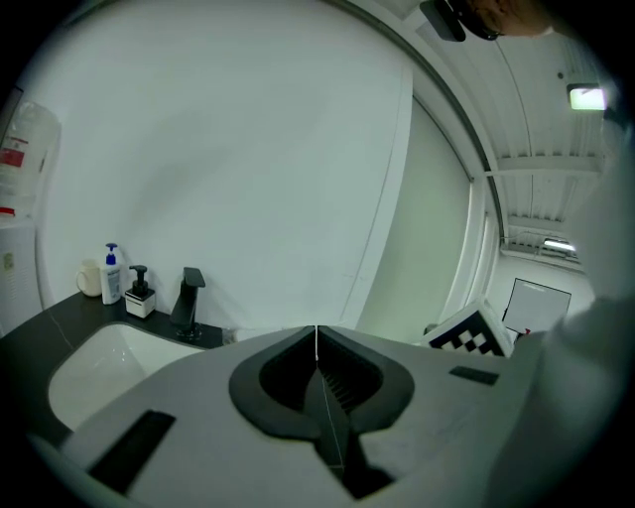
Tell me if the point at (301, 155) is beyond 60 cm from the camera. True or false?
false
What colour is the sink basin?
The sink basin is white.
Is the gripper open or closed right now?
Looks closed
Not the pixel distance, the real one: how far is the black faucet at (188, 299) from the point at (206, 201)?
around 25.6 cm
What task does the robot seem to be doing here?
Probably working at a sink counter
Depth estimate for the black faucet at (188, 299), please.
around 28.9 cm
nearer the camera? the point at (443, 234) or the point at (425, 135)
the point at (425, 135)
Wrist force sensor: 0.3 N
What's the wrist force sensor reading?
0.3 N
